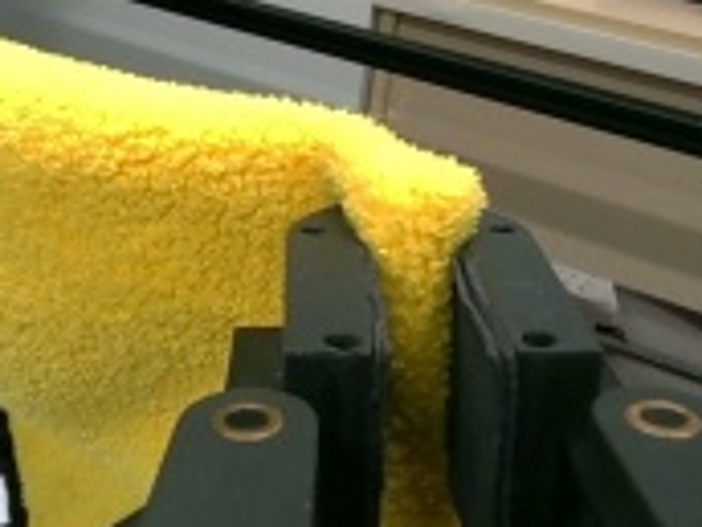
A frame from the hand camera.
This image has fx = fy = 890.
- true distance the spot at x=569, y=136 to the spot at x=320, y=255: 136.3 cm
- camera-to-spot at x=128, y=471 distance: 14.6 cm
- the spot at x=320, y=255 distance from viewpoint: 9.4 cm
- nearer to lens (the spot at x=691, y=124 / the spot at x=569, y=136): the spot at x=691, y=124
